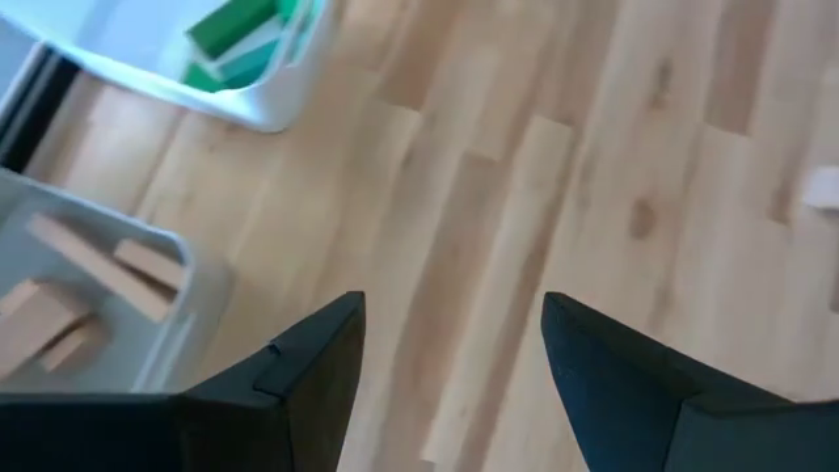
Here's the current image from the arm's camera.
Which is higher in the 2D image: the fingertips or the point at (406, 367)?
In the 2D image, the fingertips appear higher than the point at (406, 367).

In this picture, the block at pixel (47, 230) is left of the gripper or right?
Left, that's it.

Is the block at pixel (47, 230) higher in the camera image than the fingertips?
Yes.

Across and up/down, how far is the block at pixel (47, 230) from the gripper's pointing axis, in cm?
You'd move 27 cm left and 4 cm down.

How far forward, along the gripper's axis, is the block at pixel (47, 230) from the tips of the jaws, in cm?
Roughly 18 cm.

